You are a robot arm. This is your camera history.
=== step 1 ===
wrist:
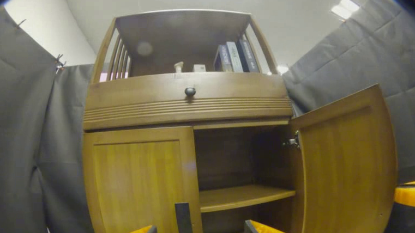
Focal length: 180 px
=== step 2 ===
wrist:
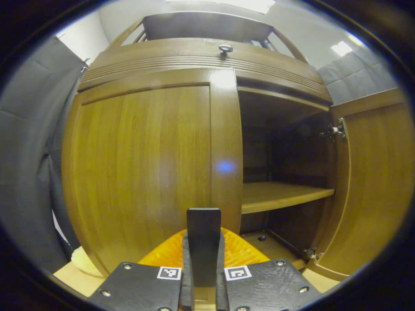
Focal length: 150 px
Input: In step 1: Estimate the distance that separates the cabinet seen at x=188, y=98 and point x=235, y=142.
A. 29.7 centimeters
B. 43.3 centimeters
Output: B
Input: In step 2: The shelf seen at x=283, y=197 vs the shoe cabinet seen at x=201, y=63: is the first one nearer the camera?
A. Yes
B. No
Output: B
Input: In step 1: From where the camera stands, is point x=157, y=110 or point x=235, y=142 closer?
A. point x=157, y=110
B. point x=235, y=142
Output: A
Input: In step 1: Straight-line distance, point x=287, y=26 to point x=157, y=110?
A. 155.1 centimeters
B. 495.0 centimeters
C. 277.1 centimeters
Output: C
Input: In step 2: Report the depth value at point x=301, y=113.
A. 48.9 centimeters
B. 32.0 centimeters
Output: B
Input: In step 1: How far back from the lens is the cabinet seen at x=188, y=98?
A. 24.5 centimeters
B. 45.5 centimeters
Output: B
